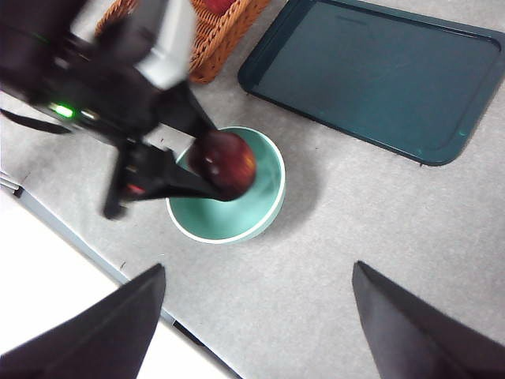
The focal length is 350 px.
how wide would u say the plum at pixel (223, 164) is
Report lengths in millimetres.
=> ~58 millimetres.
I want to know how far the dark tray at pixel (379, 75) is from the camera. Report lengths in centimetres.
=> ~39.1 centimetres.
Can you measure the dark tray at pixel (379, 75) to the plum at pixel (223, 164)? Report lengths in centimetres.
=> ~21.8 centimetres.
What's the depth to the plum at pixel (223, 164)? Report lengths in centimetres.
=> ~28.5 centimetres.
